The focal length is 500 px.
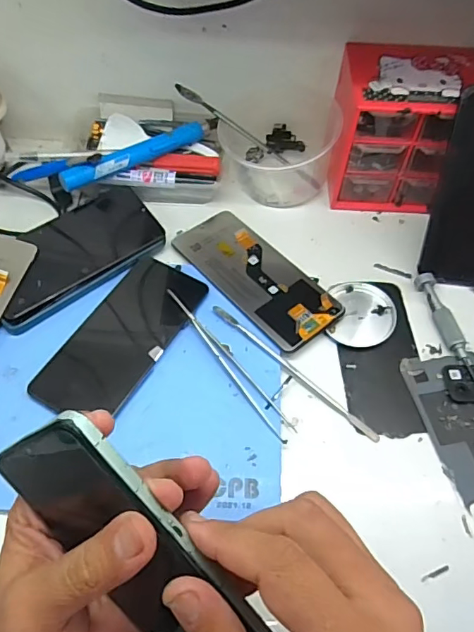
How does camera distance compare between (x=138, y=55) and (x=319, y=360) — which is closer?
(x=319, y=360)

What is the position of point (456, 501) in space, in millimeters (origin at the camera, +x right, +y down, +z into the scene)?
(159, 134, 360)

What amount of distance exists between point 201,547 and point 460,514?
9.27 inches

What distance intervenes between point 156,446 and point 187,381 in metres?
0.056

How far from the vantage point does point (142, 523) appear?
19.8 cm

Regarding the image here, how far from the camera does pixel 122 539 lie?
0.653 feet

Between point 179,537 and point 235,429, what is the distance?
6.76 inches

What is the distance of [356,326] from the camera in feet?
1.423

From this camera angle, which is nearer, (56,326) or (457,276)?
(56,326)

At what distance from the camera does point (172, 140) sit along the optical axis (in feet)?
1.646

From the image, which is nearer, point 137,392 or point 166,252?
point 137,392

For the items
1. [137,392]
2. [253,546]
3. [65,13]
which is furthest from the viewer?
[65,13]

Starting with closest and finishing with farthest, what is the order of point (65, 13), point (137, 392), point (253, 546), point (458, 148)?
point (253, 546), point (137, 392), point (458, 148), point (65, 13)

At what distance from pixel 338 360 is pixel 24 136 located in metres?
0.430

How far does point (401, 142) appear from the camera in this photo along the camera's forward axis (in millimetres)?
458

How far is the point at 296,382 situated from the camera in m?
0.406

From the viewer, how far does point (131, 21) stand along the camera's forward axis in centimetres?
48.4

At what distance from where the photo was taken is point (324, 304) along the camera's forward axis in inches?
17.11

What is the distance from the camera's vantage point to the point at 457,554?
340mm

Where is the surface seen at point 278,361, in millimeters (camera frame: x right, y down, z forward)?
(35, 37, 410)

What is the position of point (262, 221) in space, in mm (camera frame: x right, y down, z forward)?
(25, -95, 503)

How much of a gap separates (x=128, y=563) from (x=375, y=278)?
1.156ft

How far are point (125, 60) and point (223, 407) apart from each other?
36.7 centimetres
